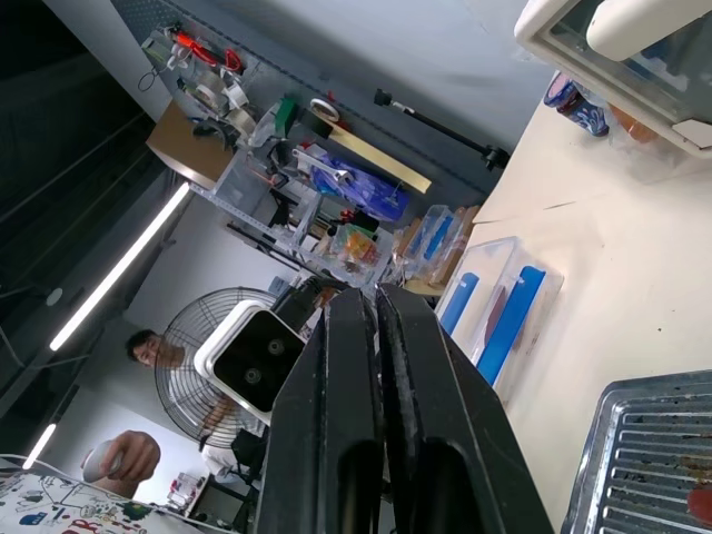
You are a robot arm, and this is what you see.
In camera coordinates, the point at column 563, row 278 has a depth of 44.9 cm.
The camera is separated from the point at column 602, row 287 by 39.6 cm.
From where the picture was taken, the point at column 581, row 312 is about 40.6 cm away.
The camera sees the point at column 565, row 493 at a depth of 31.4 cm.
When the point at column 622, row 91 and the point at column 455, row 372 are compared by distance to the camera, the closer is the point at column 455, row 372.
